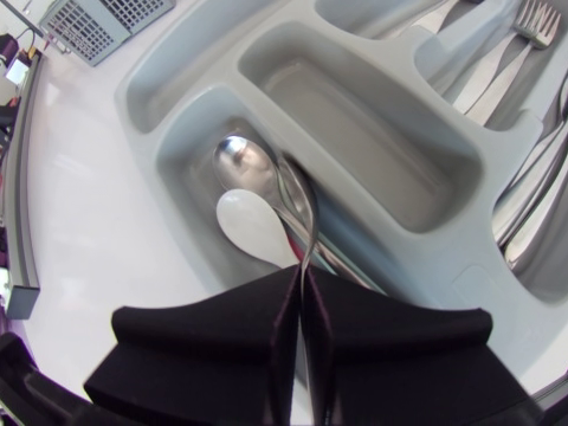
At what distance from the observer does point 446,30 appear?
0.111 meters

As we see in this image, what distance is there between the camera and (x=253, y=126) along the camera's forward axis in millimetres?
122

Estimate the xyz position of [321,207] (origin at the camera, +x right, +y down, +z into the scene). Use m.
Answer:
(0.016, -0.002, 0.113)

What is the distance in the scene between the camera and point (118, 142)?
0.645 feet

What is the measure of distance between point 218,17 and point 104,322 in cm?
25.1

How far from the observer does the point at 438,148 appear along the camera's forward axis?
0.311ft

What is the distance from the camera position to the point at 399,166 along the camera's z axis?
0.383 ft

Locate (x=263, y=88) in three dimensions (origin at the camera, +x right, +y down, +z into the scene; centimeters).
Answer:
(-1.3, -7.1, 14.2)

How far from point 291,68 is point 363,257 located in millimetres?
112

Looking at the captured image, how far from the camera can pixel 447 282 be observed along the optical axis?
7.7cm

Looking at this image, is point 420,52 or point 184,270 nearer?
point 420,52

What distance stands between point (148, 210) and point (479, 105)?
22.2 cm

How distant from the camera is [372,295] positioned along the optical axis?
62 millimetres

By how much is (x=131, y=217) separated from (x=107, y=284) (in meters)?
0.058

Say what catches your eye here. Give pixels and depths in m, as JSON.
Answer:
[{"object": "organizer", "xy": [152, 96], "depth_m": 0.178}, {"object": "spoon", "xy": [292, 194], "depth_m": 0.117}]

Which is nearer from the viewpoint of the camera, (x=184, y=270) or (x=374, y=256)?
(x=374, y=256)

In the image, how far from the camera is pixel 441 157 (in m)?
0.097
